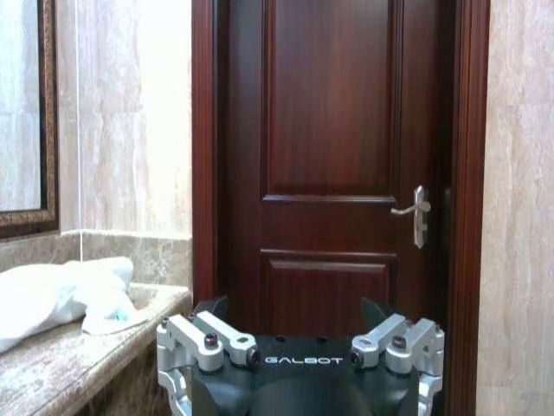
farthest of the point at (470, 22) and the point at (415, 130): The point at (415, 130).
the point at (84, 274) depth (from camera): 0.656 m.
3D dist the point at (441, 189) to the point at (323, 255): 0.393 m.
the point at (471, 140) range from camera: 0.765 m.
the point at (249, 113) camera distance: 0.948 m.
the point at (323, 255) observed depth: 0.943 m.
